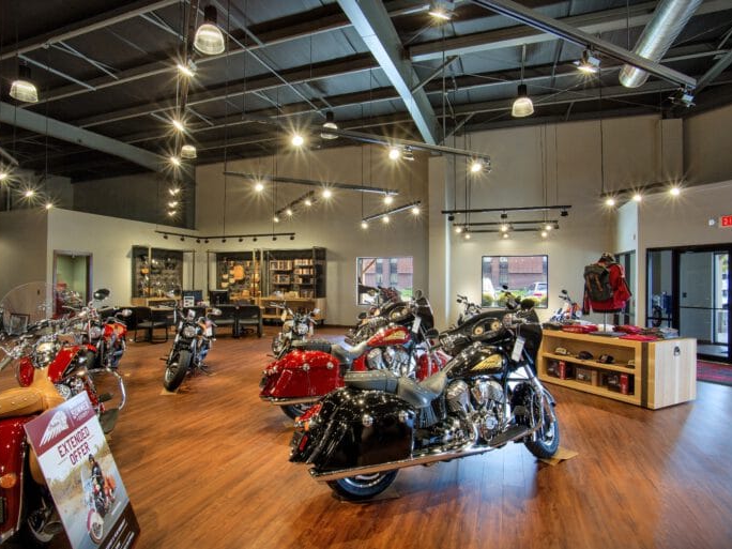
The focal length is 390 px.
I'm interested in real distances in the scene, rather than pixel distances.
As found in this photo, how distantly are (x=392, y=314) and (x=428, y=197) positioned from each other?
6608 millimetres

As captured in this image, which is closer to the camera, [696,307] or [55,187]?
[696,307]

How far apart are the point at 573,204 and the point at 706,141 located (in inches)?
106

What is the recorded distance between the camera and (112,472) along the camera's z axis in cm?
196

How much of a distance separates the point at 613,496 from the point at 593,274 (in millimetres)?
3447

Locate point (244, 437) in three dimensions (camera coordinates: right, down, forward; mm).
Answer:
(-1093, 1461, 3488)

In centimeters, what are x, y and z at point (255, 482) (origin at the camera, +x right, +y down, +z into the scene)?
(-77, 144, 270)

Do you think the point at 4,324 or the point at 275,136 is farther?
the point at 275,136

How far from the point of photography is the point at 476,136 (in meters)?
10.4

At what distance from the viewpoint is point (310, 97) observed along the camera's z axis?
8.77 metres

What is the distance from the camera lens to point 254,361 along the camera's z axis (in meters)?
6.74

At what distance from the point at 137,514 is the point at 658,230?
8.57m

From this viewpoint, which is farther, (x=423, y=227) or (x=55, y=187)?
(x=55, y=187)

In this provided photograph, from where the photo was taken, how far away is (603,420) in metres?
3.95

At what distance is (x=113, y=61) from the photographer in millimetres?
6940

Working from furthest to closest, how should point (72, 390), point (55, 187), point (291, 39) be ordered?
point (55, 187), point (291, 39), point (72, 390)

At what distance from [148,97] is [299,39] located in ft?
14.1

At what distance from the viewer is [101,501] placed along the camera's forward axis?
1791mm

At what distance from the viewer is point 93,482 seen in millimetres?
1775

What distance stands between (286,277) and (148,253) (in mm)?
4168

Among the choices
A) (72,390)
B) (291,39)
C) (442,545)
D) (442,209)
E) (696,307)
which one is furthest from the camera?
(442,209)

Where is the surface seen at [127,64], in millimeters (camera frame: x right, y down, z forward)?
(-4361, -3840, 7078)

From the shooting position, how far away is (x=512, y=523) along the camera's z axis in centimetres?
223
